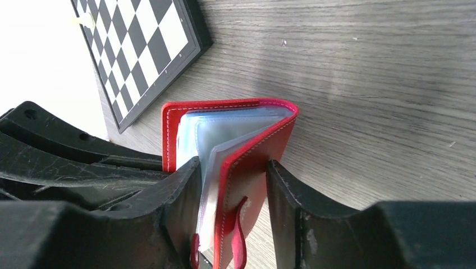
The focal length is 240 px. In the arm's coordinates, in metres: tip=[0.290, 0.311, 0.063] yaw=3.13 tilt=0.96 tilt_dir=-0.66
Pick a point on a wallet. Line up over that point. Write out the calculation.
Wallet: at (232, 131)
Where the gripper would land: (284, 142)
Error right in the image ≈ 0.007 m (measured in the arm's xy plane; from this camera angle, the point appears left of the landing spot)
Error up in the image ≈ 0.024 m
Image right, in the arm's axes = (cos(yaw), sin(yaw)) = (cos(3.13), sin(3.13)) = (-1.000, 0.012)
Image up, in the arm's axes = (-sin(yaw), cos(yaw)) = (-0.012, -1.000)
Move = error right × image right + error up × image up = 0.007 × (-1.000, 0.012) + 0.024 × (-0.012, -1.000) = (-0.007, -0.024) m
New position = tip + move = (0.290, 0.311) + (-0.007, -0.024) = (0.283, 0.287) m
Length of the move = √((-0.007)² + (-0.024)²) = 0.025 m
Lined up before moving (within 0.02 m)? 0.025 ≥ 0.02, so no
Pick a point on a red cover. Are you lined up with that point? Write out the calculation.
Red cover: at (242, 186)
Where the gripper would land: (284, 142)
Error right in the image ≈ 0.025 m (measured in the arm's xy plane; from this camera angle, the point appears left of the landing spot)
Error up in the image ≈ 0.002 m
Image right, in the arm's axes = (cos(yaw), sin(yaw)) = (cos(3.13), sin(3.13)) = (-1.000, 0.012)
Image up, in the arm's axes = (-sin(yaw), cos(yaw)) = (-0.012, -1.000)
Move = error right × image right + error up × image up = 0.025 × (-1.000, 0.012) + 0.002 × (-0.012, -1.000) = (-0.025, -0.002) m
New position = tip + move = (0.290, 0.311) + (-0.025, -0.002) = (0.265, 0.309) m
Length of the move = √((-0.025)² + (-0.002)²) = 0.025 m
Lined up (within 0.02 m)? 0.025 ≥ 0.02, so no
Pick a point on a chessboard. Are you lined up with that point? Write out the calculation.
Chessboard: at (147, 38)
Where the gripper would land: (284, 142)
Error right in the image ≈ -0.162 m
Error up in the image ≈ 0.072 m
Image right, in the arm's axes = (cos(yaw), sin(yaw)) = (cos(3.13), sin(3.13)) = (-1.000, 0.012)
Image up, in the arm's axes = (-sin(yaw), cos(yaw)) = (-0.012, -1.000)
Move = error right × image right + error up × image up = -0.162 × (-1.000, 0.012) + 0.072 × (-0.012, -1.000) = (0.161, -0.074) m
New position = tip + move = (0.290, 0.311) + (0.161, -0.074) = (0.451, 0.237) m
Length of the move = √(0.161² + (-0.074)²) = 0.177 m
Lined up (within 0.02 m)? 0.177 ≥ 0.02, so no
